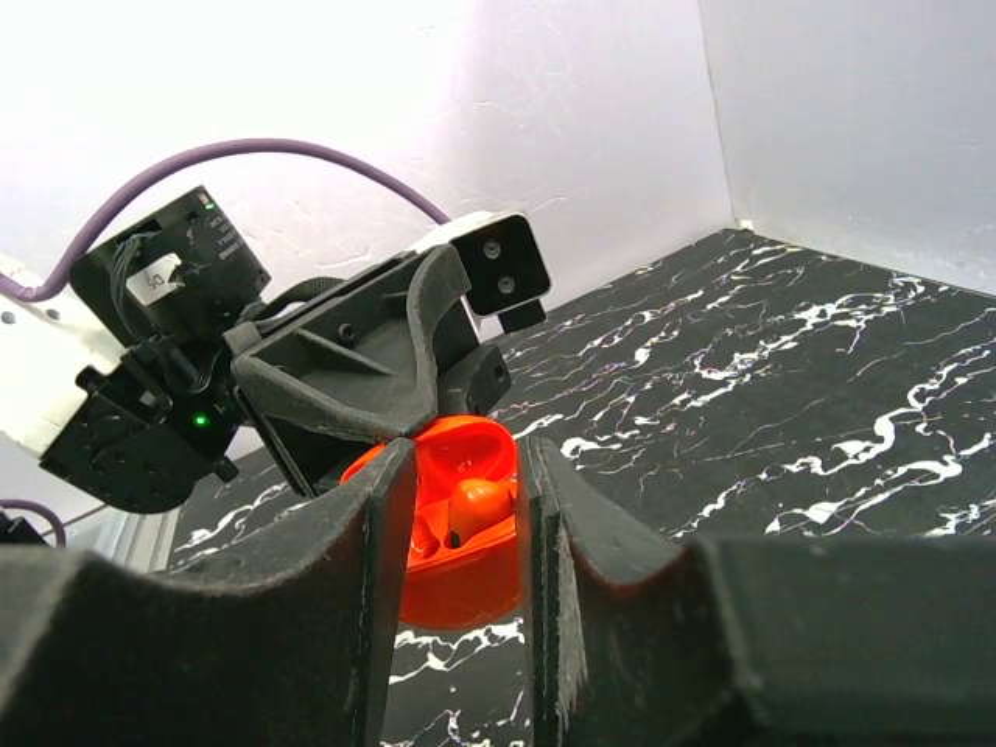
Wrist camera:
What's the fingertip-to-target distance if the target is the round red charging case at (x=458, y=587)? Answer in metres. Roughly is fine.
0.03
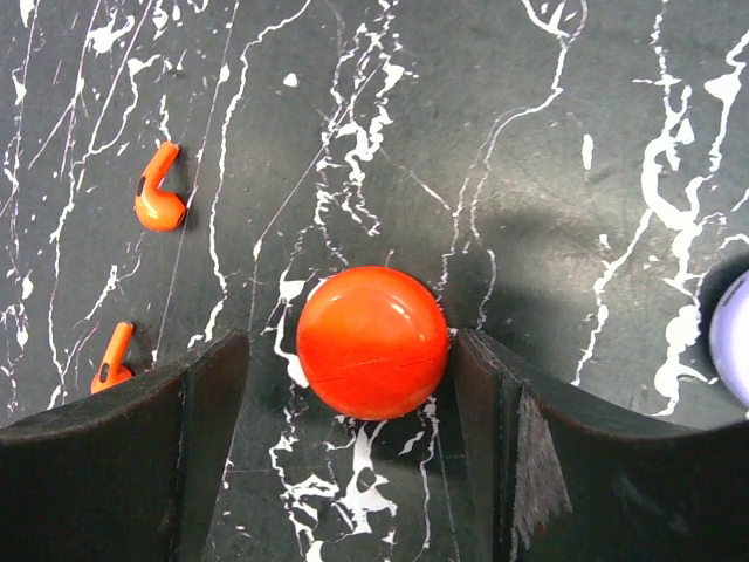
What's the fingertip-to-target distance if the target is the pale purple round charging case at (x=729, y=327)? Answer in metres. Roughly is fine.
0.11
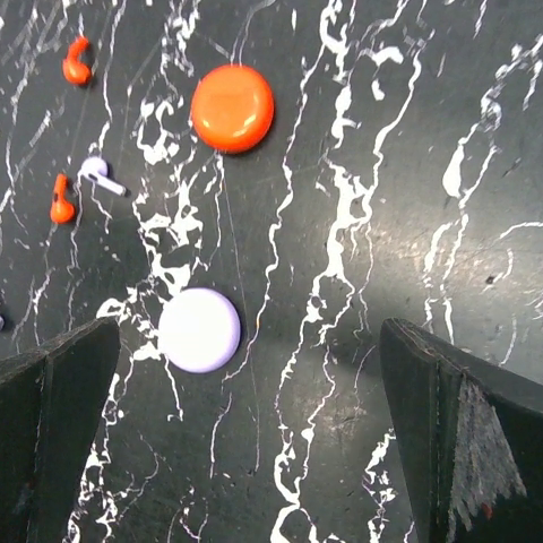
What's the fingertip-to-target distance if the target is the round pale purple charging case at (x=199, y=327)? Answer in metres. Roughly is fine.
0.11
